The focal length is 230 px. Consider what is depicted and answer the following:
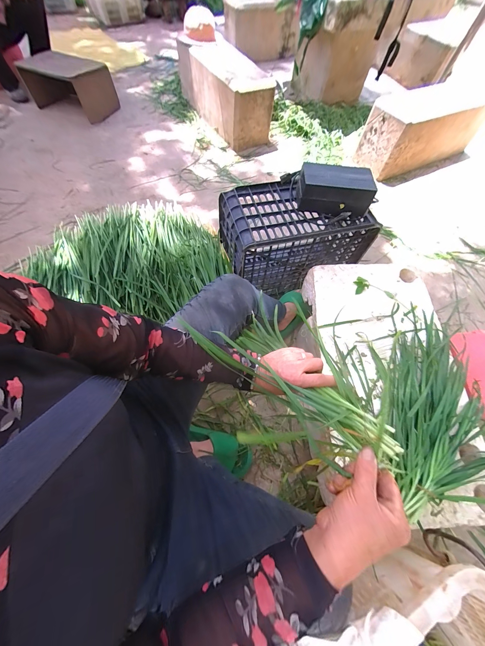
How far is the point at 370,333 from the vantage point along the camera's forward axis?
64.0cm

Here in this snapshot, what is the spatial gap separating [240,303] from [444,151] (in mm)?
1809

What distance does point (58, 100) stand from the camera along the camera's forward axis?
4.031ft

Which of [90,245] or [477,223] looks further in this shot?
[477,223]

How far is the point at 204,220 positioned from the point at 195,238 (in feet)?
1.162

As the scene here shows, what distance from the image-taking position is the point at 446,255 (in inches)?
43.93

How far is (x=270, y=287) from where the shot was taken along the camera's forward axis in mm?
892

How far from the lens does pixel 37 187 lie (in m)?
1.123

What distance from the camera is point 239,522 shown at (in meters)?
0.372

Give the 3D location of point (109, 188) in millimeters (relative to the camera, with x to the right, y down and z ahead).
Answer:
(-661, -669, 1154)

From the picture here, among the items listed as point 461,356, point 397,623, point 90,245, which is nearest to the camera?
point 397,623

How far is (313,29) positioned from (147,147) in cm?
111.0

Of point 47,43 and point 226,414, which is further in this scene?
point 47,43

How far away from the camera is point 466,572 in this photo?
34.1cm

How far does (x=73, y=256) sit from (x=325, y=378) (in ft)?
2.964

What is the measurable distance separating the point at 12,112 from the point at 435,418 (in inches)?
87.38

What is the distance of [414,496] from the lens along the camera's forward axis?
0.445m

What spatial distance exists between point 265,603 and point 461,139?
2202mm

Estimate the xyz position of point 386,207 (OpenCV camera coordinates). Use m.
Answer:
(0.769, -0.620, 1.245)

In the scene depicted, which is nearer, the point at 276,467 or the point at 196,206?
the point at 276,467

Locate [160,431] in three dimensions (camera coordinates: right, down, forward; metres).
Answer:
(-0.135, 0.179, 0.384)

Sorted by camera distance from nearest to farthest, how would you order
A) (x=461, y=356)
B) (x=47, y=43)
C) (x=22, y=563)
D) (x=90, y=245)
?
(x=22, y=563)
(x=461, y=356)
(x=90, y=245)
(x=47, y=43)

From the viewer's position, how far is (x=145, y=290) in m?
0.782
